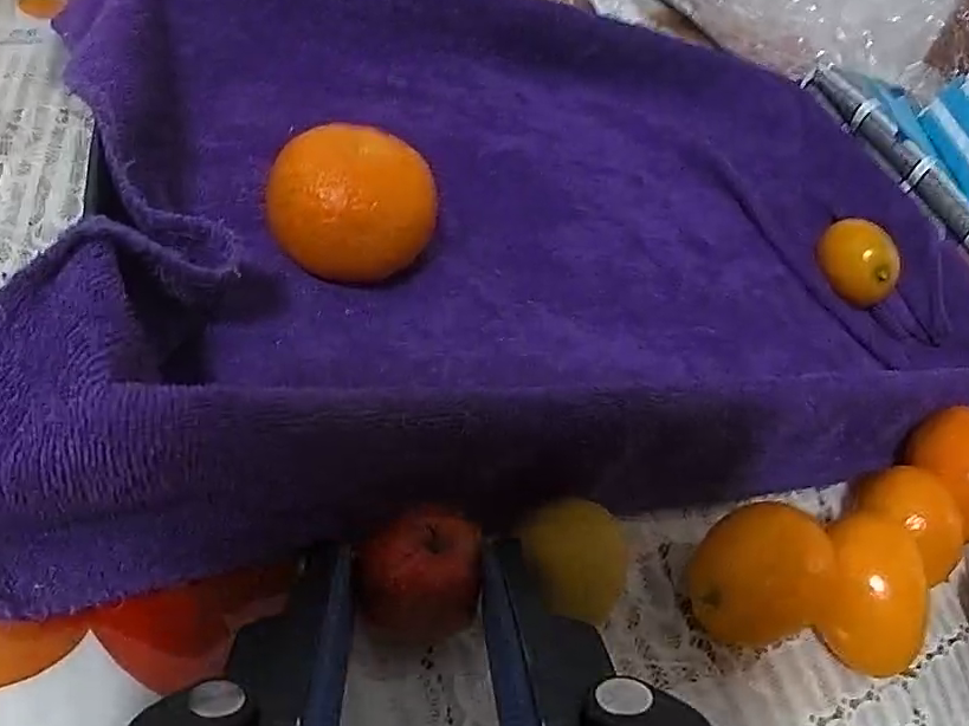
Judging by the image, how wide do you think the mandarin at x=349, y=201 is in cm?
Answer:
4.0
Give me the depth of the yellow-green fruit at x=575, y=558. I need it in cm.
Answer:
12.4
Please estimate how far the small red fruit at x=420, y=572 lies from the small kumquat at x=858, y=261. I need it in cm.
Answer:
21.5
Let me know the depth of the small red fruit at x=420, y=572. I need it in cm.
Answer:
11.2
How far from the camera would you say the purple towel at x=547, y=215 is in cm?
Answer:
21.9
